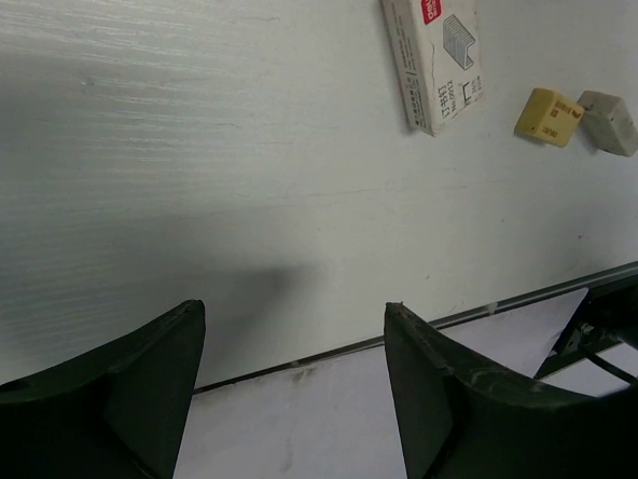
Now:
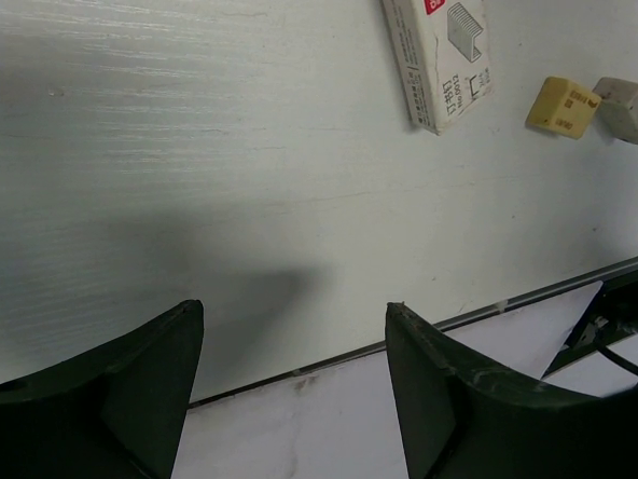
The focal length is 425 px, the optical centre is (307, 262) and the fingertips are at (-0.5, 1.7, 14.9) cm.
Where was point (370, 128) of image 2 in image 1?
[370, 128]
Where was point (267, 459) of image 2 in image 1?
[264, 450]
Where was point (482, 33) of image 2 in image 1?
[474, 44]
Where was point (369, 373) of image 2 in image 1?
[366, 367]
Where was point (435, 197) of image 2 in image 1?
[430, 197]
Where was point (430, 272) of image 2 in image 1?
[424, 271]
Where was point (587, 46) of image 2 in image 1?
[571, 61]
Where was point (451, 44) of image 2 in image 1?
[446, 52]
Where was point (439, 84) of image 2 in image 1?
[435, 89]
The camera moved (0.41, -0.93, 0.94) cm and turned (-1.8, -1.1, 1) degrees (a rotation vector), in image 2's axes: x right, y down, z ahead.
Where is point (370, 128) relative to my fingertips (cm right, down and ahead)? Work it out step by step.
In image 1: (370, 128)
Lens distortion: small
Without the rotation = (370, 128) rotated by (1.8, 1.1, -1) degrees = (377, 112)
Shift in y = 112 − 128 = -16 px
Pixels from centre = 112 − 262 = -150 px
Depth = (focal length × move down − pixels from centre × move ahead) / shift = (425 × (-0.93) − (-150) × 0.94) / (-16) = (-395.25 − (-141)) / (-16) = -254.25 / (-16) = 15.9 cm
Right of the camera = (x − centre x) × depth / focal length = (370 − 307) × 15.9 / 425 = 2.4 cm
Down from the camera = (y − centre y) × depth / focal length = (128 − 262) × 15.9 / 425 = -5.0 cm
Offset = (right, down, depth) − fingertips = (2.4, -5.0, 15.9) − (-0.5, 1.7, 14.9) = (2.9, -6.7, 1.0) cm
Between the fingers? no
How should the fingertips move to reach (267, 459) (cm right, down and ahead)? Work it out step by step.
In image 1: (264, 450)
Lens distortion: small
Without the rotation = (264, 450) rotated by (1.8, 1.1, -1) degrees = (276, 435)
Shift in y = 435 − 459 = -24 px
Pixels from centre = 435 − 262 = 173 px
Depth = (focal length × move down − pixels from centre × move ahead) / shift = (425 × (-0.93) − 173 × 0.94) / (-24) = (-395.25 − 162.62) / (-24) = -557.87 / (-24) = 23.2 cm
Right of the camera = (x − centre x) × depth / focal length = (267 − 307) × 23.2 / 425 = -2.2 cm
Down from the camera = (y − centre y) × depth / focal length = (459 − 262) × 23.2 / 425 = 10.8 cm
Offset = (right, down, depth) − fingertips = (-2.2, 10.8, 23.2) − (-0.5, 1.7, 14.9) = (-1.7, 9.1, 8.3) cm
Between the fingers? no
